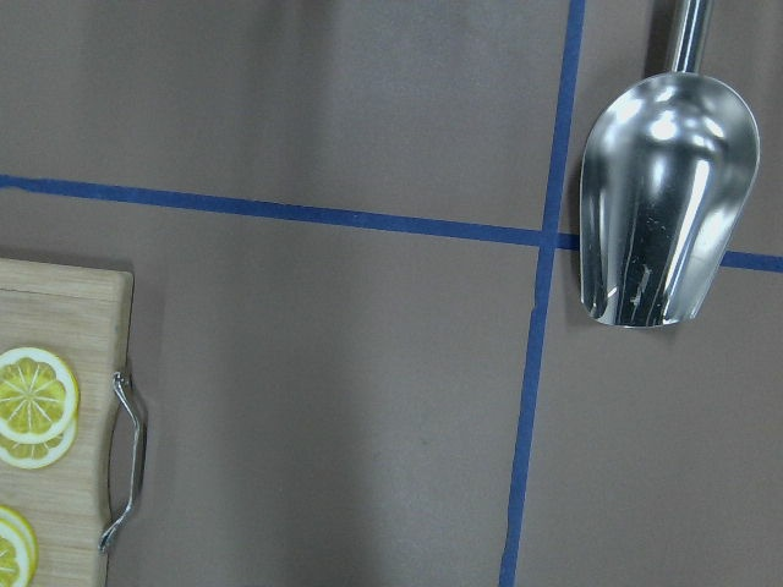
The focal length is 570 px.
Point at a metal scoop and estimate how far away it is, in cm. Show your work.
Position in the image: (661, 197)
Endpoints: (590, 135), (746, 199)
Apparent size = √((746 - 590)² + (199 - 135)²) = 169 px
Physical size ≈ 9.2 cm
Depth = focal length × physical size / apparent size = 570 × 9.2 / 169 = 31.0 cm
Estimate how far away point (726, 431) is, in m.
0.35
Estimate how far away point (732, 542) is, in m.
0.35
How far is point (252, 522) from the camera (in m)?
0.36
